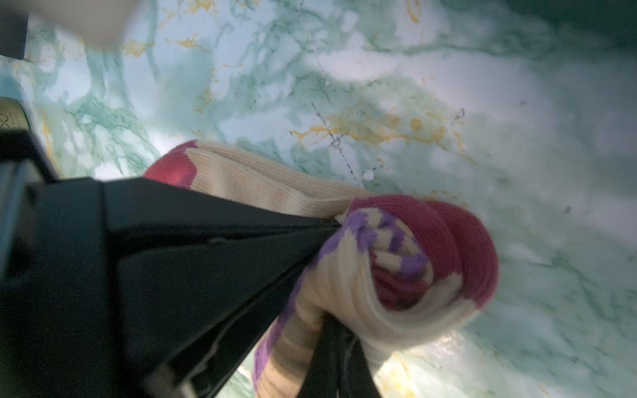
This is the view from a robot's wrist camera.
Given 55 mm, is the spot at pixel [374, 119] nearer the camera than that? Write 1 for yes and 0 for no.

0

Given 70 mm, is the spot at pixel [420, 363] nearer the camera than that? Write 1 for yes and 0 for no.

0

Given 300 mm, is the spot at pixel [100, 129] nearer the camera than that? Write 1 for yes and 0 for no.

1

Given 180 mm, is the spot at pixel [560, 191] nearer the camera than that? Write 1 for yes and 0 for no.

1

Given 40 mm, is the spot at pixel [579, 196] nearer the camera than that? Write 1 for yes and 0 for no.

0

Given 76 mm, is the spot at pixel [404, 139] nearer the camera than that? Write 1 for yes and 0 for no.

0

